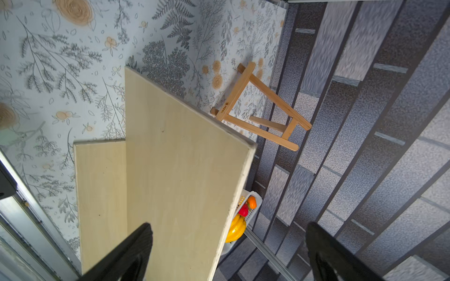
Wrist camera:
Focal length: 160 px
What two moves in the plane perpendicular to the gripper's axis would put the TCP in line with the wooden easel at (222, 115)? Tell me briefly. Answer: Move the gripper 1.3 cm left and 6.2 cm down.
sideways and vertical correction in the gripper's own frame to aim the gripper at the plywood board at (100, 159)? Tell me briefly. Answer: Shift 26.5 cm left and 9.6 cm down.
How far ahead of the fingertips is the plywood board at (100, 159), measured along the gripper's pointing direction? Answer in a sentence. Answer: In the pointing direction, the distance still to close between the jaws and the plywood board at (100, 159) is 21.5 cm.
